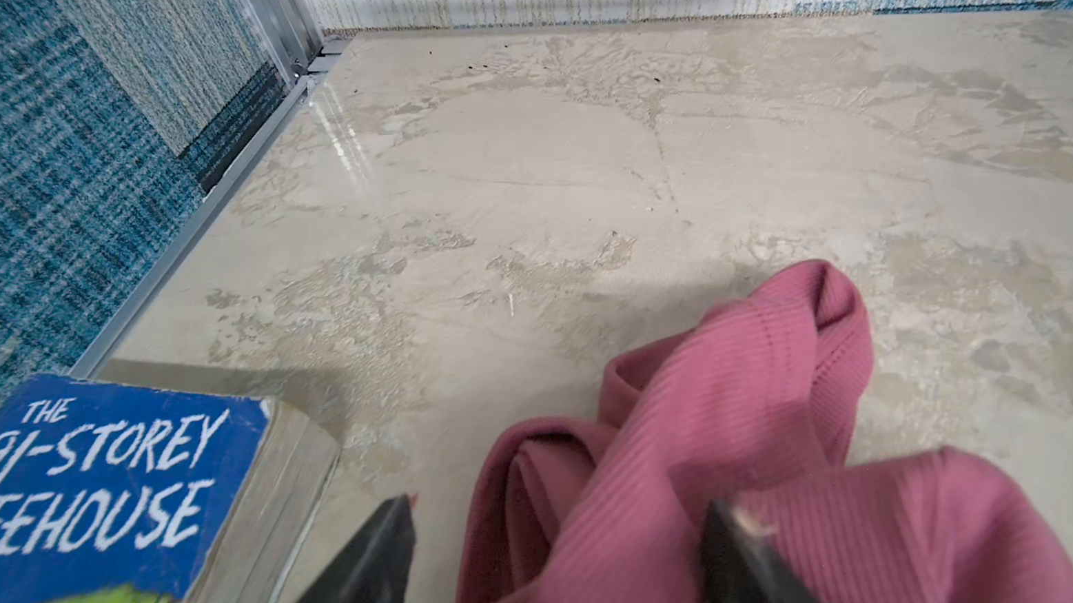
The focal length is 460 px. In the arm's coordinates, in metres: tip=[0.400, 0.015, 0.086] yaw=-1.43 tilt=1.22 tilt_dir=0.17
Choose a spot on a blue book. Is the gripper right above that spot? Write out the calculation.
Blue book: pixel (65, 504)
Where the gripper would land: (570, 597)
Gap right in the picture: about -0.159 m
Gap up in the picture: about 0.024 m
Picture right, in the arm's axes = (cos(yaw), sin(yaw)) = (cos(-1.43), sin(-1.43)) = (0.140, -0.990)
Picture up, in the arm's axes = (-sin(yaw), cos(yaw)) = (0.990, 0.140)
Move = gap right * picture right + gap up * picture up = -0.159 * (0.140, -0.990) + 0.024 * (0.990, 0.140) = (0.001, 0.161) m
New position = tip + move = (0.400, 0.015) + (0.001, 0.161) = (0.401, 0.176) m
Length of the move = sqrt(0.001^2 + 0.161^2) = 0.161 m
Lined up (within 0.02 m)? 0.161 >= 0.02, so no
